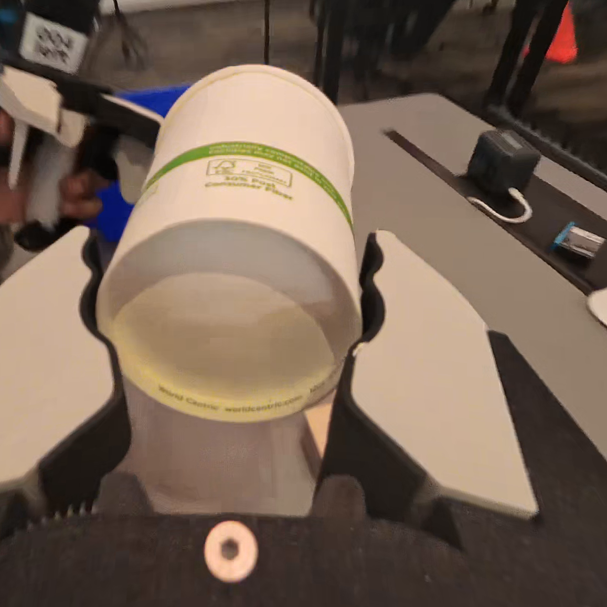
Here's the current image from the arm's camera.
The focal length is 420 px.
What's the difference between how far point (598,136) is and how far point (343,314) is from the camera? [m]
Answer: Approximately 2.30 metres
What's the difference between how far point (394,6) is and how far point (76,46) is from the camera? [m]
Answer: Approximately 1.91 metres
What's the difference between how far point (148,78) is and how far point (504,293) is from the camera? [m]
Answer: Approximately 2.32 metres
Is point (422,33) more than 1 metre from where the picture was taken?
Answer: Yes
what's the real distance point (394,6) to point (598,136)
[m]
Answer: Approximately 1.26 metres
